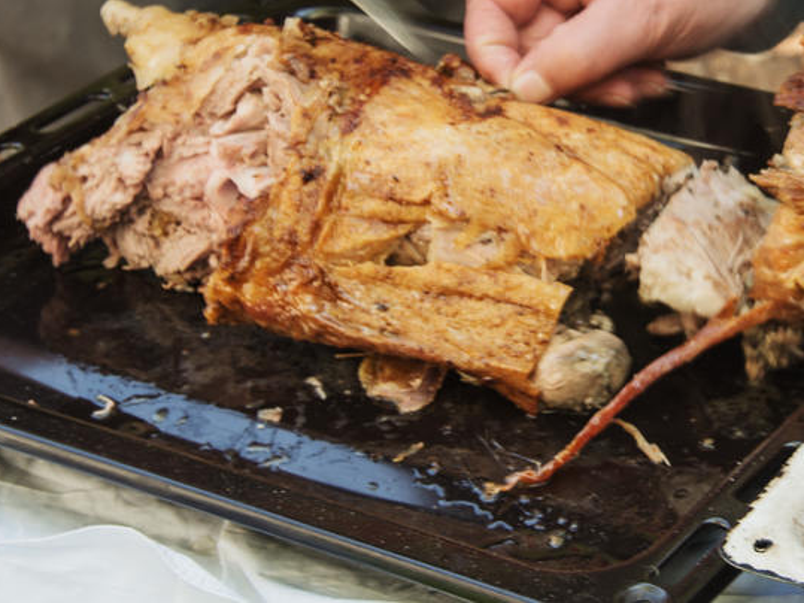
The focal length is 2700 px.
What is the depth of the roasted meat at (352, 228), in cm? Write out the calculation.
Edges: (101, 9), (687, 170)
True size ≈ 24.9 cm
Size in pixels = sqrt((687 - 101)^2 + (170 - 9)^2) = 608 px
Distance = focal length * true size / size in pixels = 2700 * 24.9 / 608 = 110.6 cm
